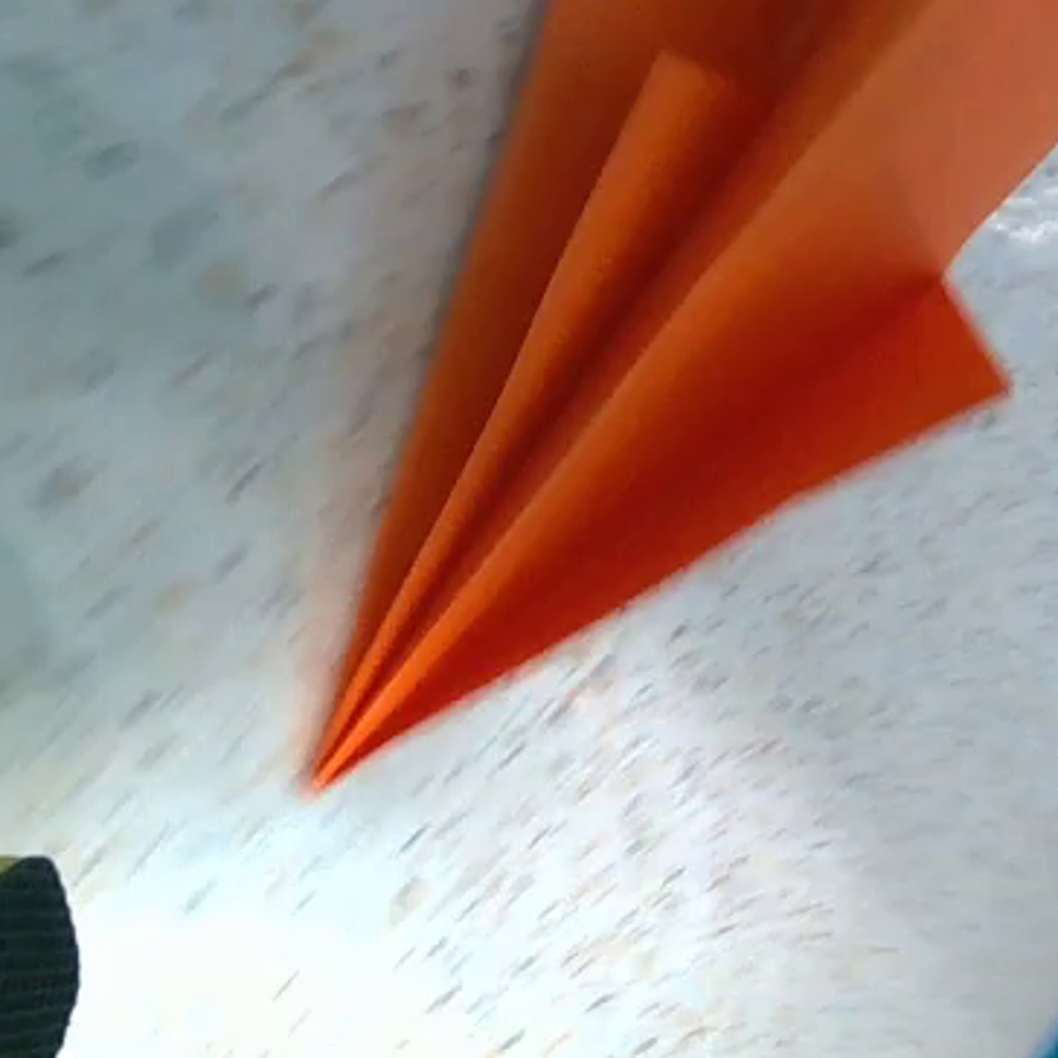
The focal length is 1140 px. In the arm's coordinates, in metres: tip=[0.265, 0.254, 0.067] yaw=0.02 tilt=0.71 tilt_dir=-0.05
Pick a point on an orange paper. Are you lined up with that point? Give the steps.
Orange paper: pixel (844, 1)
Spot straight below the gripper: (291, 621)
Error right in the picture ≈ 0.078 m
Error up in the picture ≈ 0.060 m
Picture right, in the arm's axes = (cos(yaw), sin(yaw)) = (cos(0.02), sin(0.02)) = (1.000, 0.020)
Picture up, in the arm's axes = (-sin(yaw), cos(yaw)) = (-0.020, 1.000)
Move = error right × picture right + error up × picture up = 0.078 × (1.000, 0.020) + 0.060 × (-0.020, 1.000) = (0.077, 0.062) m
Goal = tip + move = (0.265, 0.254) + (0.077, 0.062) = (0.342, 0.316) m
Distance to move = √(0.077² + 0.062²) = 0.099 m
Lined up (within 0.02 m)? 0.099 ≥ 0.02, so no
